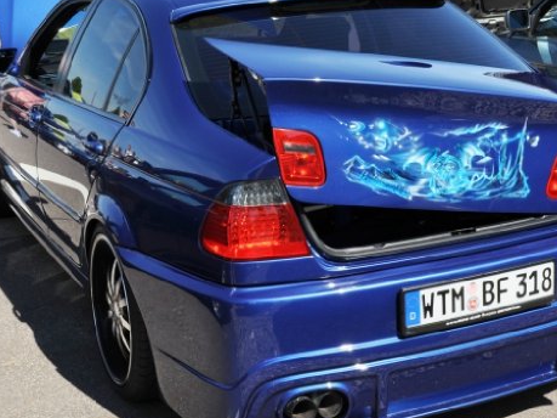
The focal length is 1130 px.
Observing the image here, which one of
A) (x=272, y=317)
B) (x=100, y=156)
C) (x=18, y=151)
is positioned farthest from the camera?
(x=18, y=151)

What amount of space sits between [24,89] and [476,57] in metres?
2.49

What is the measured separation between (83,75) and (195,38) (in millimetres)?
937

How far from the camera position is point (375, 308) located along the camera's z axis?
135 inches

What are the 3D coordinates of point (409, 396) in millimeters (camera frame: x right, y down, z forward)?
(412, 589, 3547)

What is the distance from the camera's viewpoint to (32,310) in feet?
18.1

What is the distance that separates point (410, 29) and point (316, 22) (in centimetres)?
38

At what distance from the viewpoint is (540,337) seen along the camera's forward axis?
144 inches

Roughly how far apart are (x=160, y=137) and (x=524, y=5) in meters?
5.63

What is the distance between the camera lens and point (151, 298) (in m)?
3.78

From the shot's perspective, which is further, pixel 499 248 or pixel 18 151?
pixel 18 151

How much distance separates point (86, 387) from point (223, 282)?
1.41 m

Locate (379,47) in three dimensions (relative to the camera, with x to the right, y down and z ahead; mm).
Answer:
(370, -592, 4127)

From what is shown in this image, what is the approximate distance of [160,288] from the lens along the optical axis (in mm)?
3706

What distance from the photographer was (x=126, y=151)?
13.3ft

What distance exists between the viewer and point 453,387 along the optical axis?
3.60 m

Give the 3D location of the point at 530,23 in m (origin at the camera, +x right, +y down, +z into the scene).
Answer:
(1.56, -1.14, 6.86)

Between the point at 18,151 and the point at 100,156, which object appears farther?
the point at 18,151

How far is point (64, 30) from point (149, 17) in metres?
1.75

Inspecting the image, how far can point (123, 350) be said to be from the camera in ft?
14.2

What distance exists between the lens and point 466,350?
3.54 m

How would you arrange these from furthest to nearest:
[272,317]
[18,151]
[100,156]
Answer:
[18,151]
[100,156]
[272,317]
